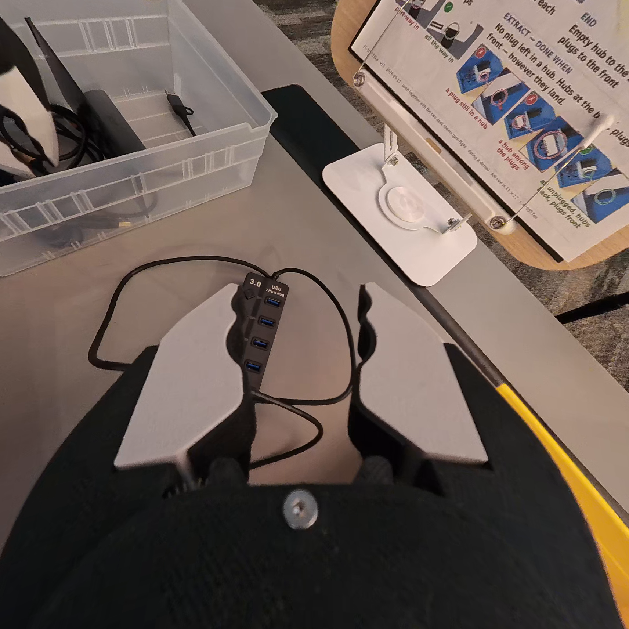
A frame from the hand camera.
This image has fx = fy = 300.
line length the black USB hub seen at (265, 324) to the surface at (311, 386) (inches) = 3.1
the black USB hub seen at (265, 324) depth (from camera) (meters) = 0.285
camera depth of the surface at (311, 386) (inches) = 12.0
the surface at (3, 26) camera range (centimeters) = 19.4
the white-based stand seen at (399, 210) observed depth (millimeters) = 419
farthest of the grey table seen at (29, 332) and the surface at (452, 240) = surface at (452, 240)
